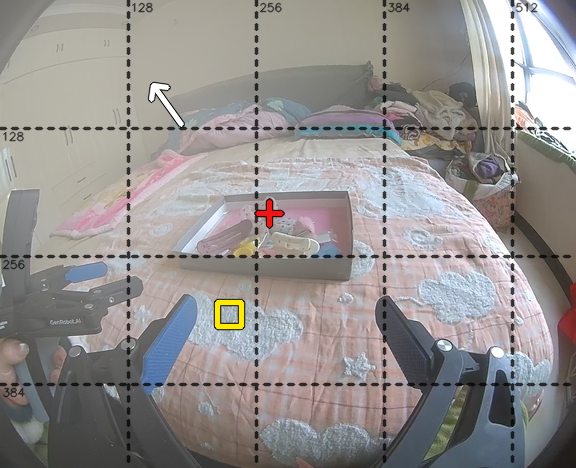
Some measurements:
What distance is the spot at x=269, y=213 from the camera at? 16.9 inches
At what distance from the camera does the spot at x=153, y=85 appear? 75.3 inches
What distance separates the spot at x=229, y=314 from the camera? 11.2 inches
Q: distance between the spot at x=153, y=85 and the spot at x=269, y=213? 113.7 inches
